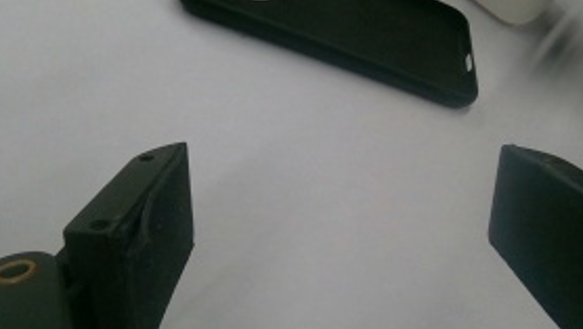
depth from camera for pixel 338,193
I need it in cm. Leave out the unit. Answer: 19.3
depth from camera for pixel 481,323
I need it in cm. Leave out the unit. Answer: 18.2
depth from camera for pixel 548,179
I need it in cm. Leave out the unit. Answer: 8.7
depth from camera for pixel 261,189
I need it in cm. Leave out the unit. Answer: 18.2
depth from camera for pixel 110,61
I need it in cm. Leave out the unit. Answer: 19.1
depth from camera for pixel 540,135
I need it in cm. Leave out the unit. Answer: 25.8
